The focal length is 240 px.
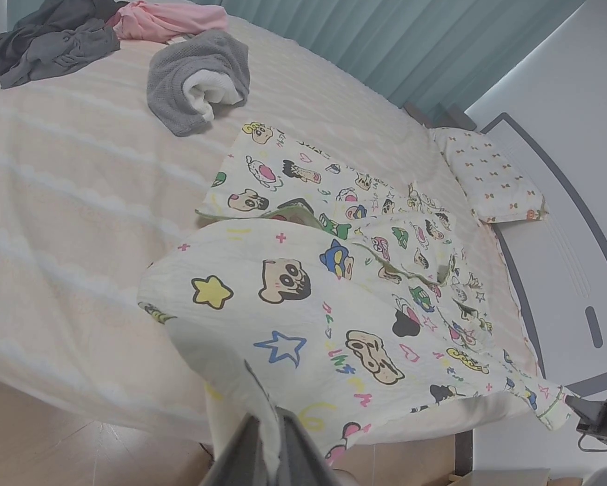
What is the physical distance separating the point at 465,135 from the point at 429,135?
0.665 feet

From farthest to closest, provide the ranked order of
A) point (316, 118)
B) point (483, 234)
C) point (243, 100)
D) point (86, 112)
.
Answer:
1. point (483, 234)
2. point (316, 118)
3. point (243, 100)
4. point (86, 112)

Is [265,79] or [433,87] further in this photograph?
[433,87]

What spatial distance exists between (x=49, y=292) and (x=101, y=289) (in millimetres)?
43

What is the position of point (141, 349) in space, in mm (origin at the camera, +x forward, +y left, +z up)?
(140, 118, -75)

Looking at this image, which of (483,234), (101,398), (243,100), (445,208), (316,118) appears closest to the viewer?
(101,398)

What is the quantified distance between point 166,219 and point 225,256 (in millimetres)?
86

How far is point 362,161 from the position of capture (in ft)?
1.649

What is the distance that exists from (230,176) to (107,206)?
0.468 feet

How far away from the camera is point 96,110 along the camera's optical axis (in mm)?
234

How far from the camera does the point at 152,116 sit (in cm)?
27.6

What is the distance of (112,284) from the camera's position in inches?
5.90

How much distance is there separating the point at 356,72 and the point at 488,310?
151.4 cm

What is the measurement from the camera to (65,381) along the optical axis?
4.09 inches

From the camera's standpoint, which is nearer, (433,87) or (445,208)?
(445,208)

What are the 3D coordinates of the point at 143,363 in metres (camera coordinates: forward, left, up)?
(0.136, 0.115, -0.085)

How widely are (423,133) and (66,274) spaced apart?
1.427 metres

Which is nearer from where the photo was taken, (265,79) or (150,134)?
(150,134)

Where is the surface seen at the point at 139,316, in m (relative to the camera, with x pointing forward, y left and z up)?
(0.149, 0.123, -0.052)

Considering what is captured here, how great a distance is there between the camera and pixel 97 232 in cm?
16.4

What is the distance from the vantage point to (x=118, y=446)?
0.350 metres

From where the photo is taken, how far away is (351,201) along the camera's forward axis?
0.388 m

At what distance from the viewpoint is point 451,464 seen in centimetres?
74.1
